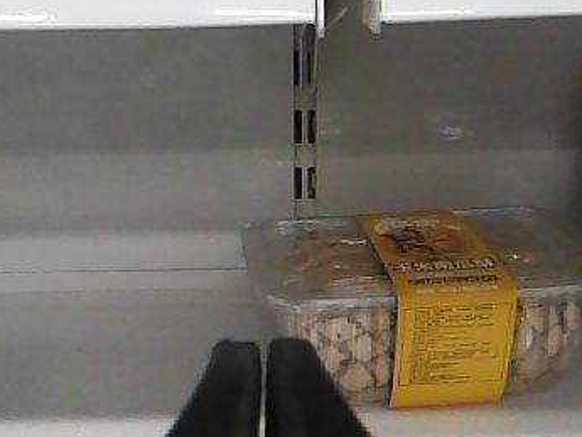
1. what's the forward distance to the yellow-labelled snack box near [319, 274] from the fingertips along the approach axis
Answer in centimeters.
around 38.0 centimeters
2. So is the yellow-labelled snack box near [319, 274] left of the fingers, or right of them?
right
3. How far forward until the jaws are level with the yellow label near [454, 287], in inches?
around 13.4 inches
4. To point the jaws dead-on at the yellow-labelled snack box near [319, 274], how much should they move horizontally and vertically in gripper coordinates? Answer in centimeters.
right 4.0 centimeters and down 17.1 centimeters
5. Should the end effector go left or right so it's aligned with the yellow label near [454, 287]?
right
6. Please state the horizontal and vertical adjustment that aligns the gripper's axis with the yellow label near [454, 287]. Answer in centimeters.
right 11.7 centimeters and down 16.1 centimeters
